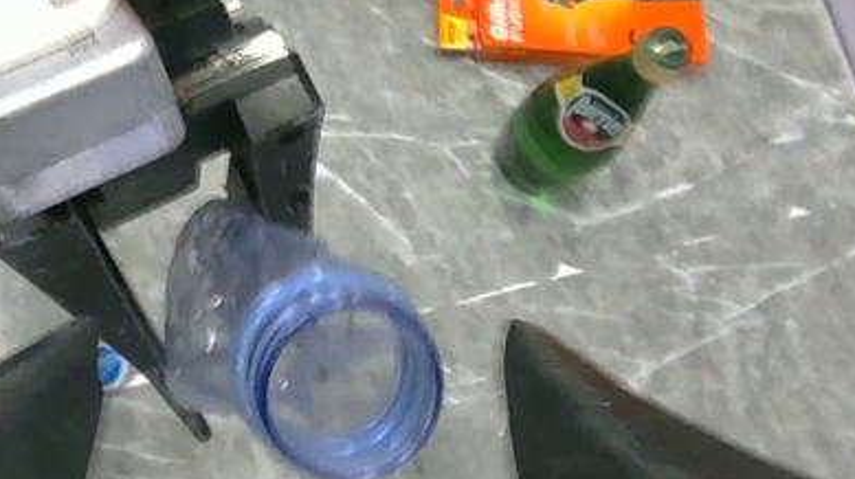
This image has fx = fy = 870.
Query: If arms enter from the left and right edges of the photo and the nearer arm always does the grasp, should the right arm take the dark green bottle @ (x=570, y=128)?
Result: yes
Query: Which side of the gripper, right or left, faces toward the dark green bottle @ (x=570, y=128) in the camera image?
Result: right
